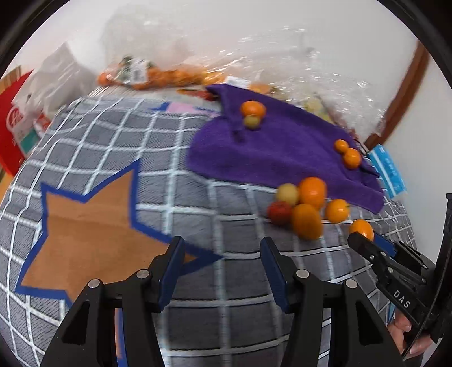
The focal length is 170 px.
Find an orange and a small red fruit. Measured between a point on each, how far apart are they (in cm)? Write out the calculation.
Orange: at (306, 221), depth ≈ 15.4 cm
Small red fruit: at (278, 212), depth ≈ 16.0 cm
Offset in the image plane ≈ 3.0 cm
Depth offset = 16.0 - 15.4 = 0.6 cm
Distance = sqrt(offset in the image plane^2 + depth offset^2) = sqrt(3.0^2 + 0.6^2) = 3.1 cm
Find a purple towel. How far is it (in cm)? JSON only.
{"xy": [292, 144], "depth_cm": 26.6}
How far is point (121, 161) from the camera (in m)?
0.161
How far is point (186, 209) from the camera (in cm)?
14.5
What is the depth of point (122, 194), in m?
0.137
